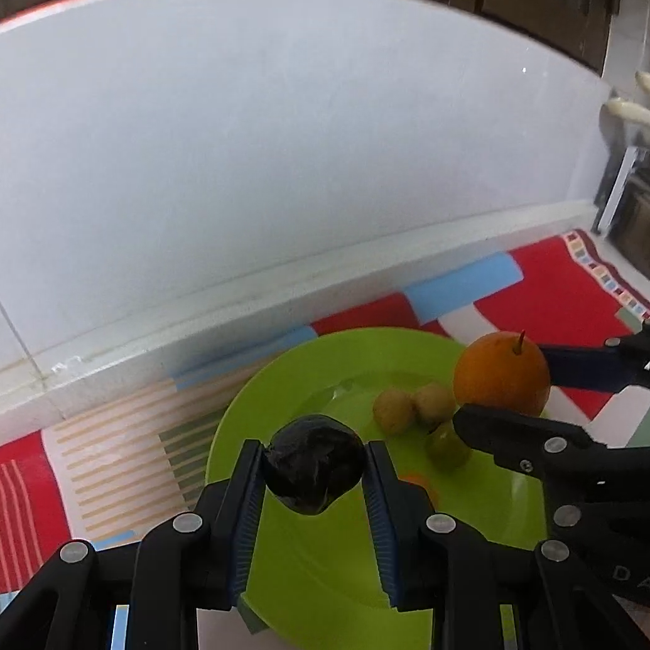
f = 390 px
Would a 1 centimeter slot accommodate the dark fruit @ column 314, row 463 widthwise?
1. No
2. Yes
1. No
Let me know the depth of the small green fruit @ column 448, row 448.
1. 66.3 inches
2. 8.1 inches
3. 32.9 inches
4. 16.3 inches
2. 8.1 inches
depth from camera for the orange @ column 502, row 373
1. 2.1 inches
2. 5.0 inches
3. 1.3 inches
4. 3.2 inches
2. 5.0 inches
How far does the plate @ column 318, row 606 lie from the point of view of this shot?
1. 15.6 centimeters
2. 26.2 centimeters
1. 15.6 centimeters
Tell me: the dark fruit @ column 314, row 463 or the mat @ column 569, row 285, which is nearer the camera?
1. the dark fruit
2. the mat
1. the dark fruit
